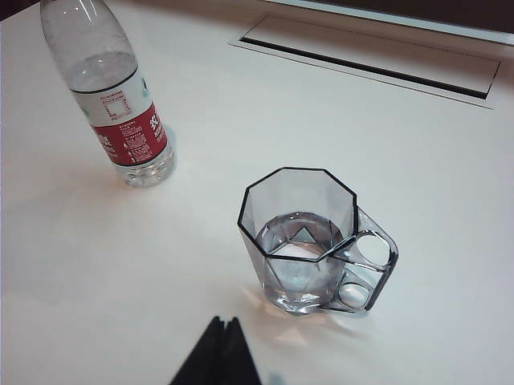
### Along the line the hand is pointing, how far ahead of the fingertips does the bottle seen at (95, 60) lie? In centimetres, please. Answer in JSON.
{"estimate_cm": 24.4}

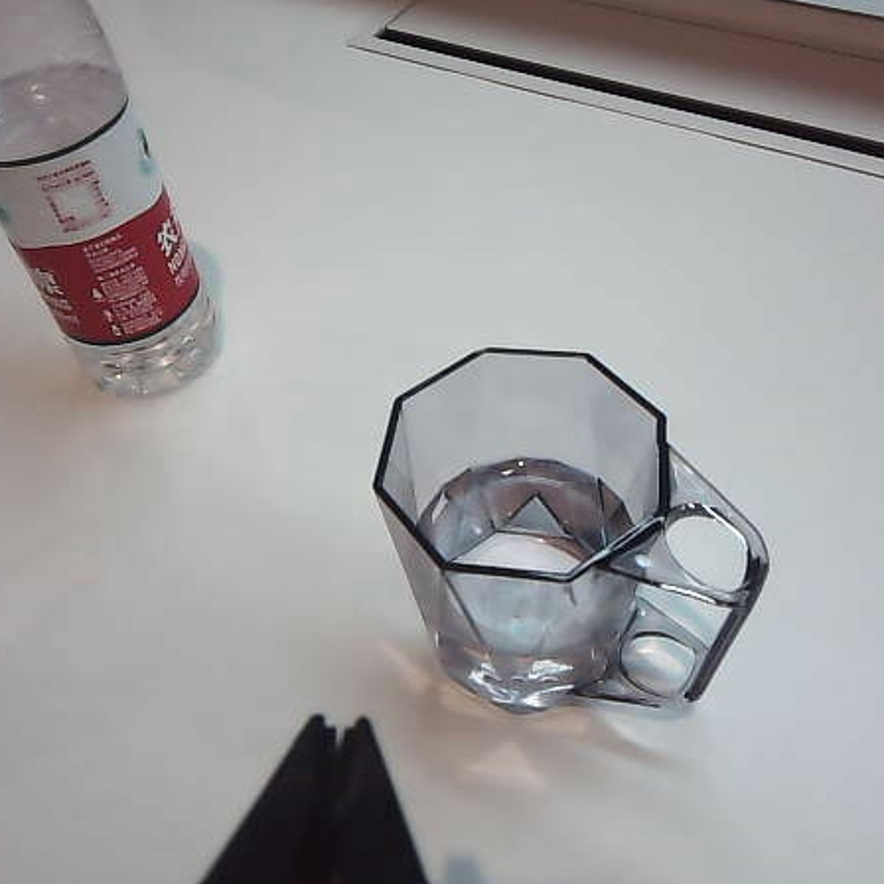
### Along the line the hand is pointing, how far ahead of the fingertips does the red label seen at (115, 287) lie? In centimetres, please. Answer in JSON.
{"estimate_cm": 26.5}

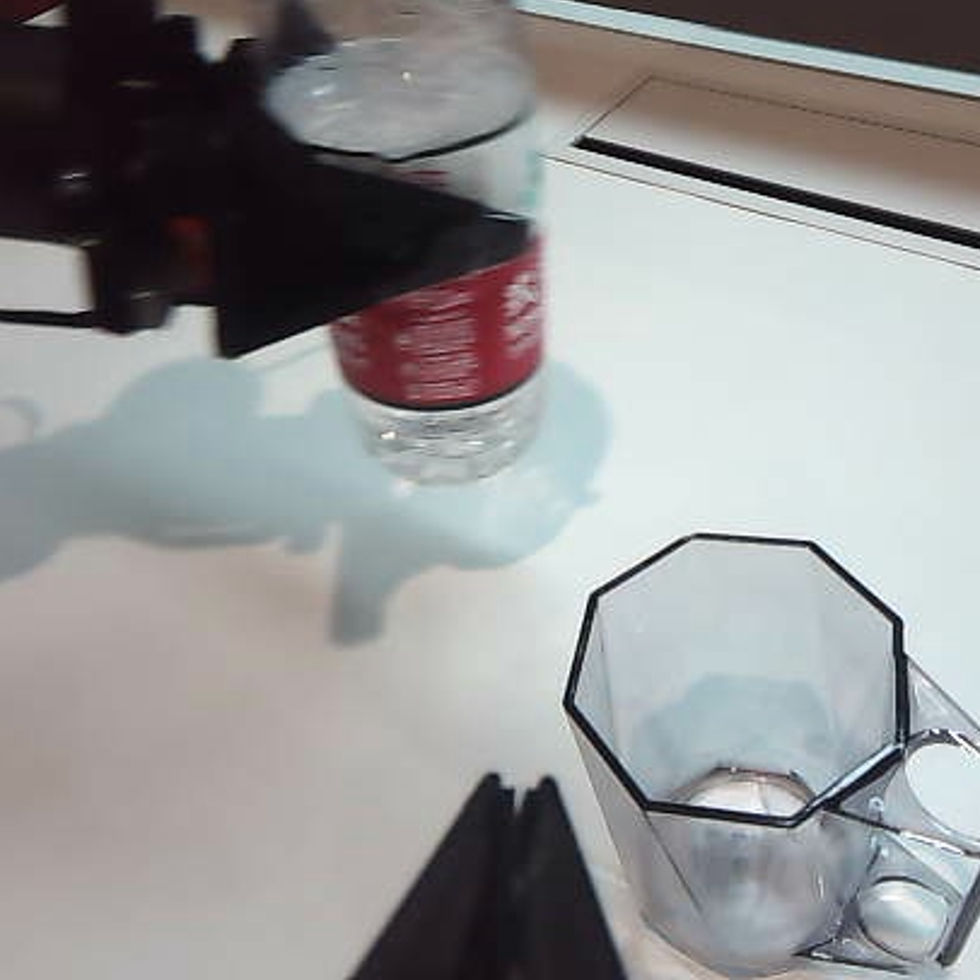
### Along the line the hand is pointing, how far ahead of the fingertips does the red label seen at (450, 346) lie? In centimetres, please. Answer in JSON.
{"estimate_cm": 21.5}

